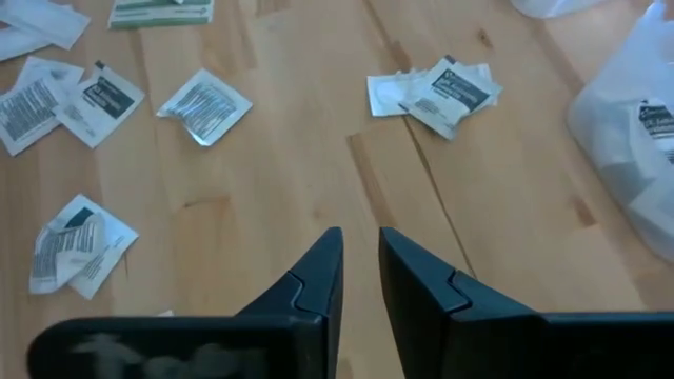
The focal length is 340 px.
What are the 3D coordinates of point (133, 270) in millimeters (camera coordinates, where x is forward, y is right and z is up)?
(224, -132, -55)

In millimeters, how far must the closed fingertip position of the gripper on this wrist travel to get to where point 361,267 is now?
111

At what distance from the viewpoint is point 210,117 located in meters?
0.252

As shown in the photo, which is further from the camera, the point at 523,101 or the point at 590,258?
the point at 523,101

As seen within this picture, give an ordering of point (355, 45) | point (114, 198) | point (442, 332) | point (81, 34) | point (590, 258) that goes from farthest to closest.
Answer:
point (81, 34) > point (355, 45) > point (114, 198) > point (590, 258) > point (442, 332)

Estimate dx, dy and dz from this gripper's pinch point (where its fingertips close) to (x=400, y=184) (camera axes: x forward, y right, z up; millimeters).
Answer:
(121, 34, 20)

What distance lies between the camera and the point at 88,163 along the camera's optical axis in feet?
0.821

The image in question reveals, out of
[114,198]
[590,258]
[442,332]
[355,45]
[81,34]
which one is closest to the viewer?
[442,332]

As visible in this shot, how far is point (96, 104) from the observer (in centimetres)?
26.2

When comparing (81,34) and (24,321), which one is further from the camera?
(81,34)

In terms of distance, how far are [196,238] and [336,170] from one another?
10.4 centimetres

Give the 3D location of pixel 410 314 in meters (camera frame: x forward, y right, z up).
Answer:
(0.079, 0.017, -0.029)

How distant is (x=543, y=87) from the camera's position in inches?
9.66

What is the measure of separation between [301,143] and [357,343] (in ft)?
0.444

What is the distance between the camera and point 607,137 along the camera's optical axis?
21.7 cm

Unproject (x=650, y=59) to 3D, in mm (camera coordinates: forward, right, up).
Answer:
(165, 153, 62)

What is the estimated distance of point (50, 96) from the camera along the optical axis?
26.5 cm

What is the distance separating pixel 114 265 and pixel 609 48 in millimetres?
382

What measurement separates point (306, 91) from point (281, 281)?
208 mm

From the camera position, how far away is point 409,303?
0.080 meters

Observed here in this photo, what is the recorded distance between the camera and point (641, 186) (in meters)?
0.201

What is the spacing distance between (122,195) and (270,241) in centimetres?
11.3

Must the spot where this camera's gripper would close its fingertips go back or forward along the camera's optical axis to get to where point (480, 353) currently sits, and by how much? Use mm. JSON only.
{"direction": "back", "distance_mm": 59}

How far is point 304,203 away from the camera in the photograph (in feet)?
0.757

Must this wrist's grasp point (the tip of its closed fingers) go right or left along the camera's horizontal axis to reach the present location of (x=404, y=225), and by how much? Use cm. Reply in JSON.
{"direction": "right", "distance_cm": 3.5}

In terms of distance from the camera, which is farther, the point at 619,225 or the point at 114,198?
the point at 114,198

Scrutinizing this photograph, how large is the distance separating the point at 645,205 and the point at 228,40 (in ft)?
1.013
